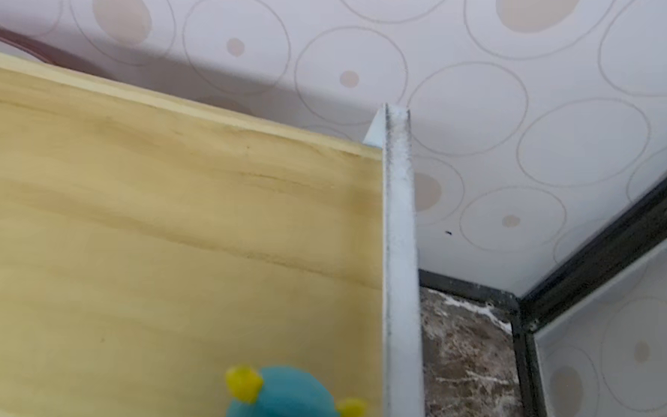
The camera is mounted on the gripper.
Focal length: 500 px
distance from camera to pixel (94, 101)?
209 millimeters

Please tell me the depth of pixel (341, 38) as seen from the camera.
460 millimeters

I need to know: is pixel (542, 173) nearer the camera than pixel (113, 153) is? (Y/N)
N

